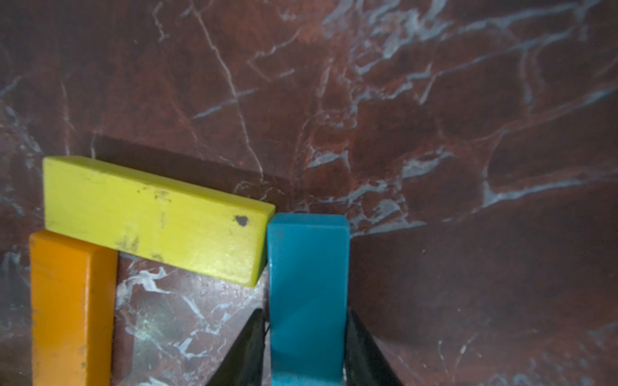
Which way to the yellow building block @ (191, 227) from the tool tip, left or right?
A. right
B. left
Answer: B. left
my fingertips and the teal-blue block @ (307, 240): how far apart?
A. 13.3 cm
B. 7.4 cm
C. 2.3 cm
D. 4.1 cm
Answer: D. 4.1 cm
